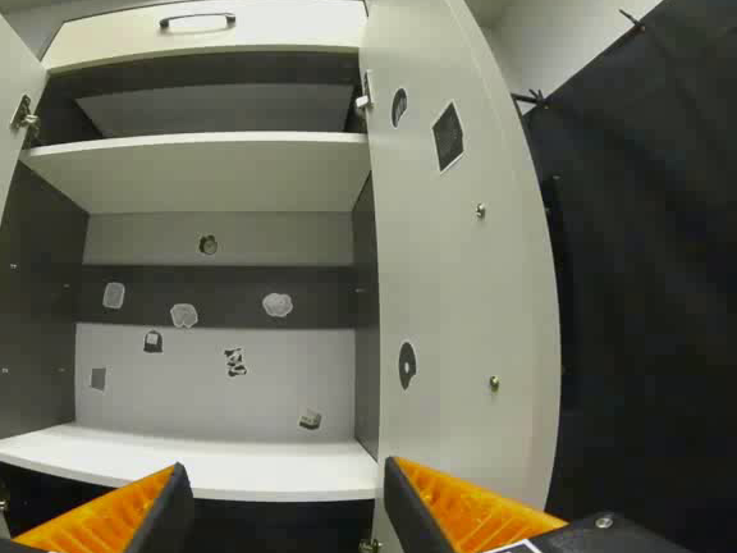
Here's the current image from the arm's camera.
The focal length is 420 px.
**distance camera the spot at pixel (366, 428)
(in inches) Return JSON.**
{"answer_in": 22.6}

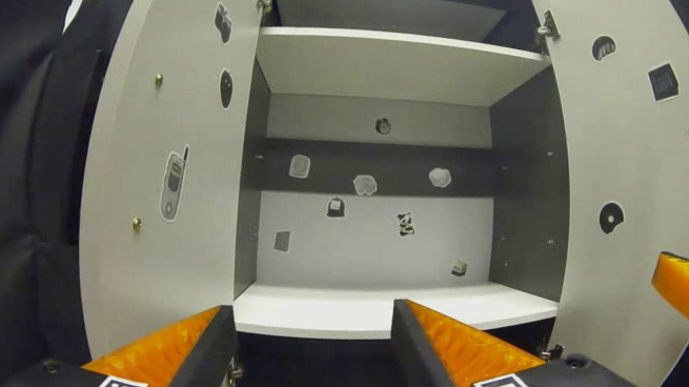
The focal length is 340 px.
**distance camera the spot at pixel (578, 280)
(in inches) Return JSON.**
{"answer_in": 15.1}

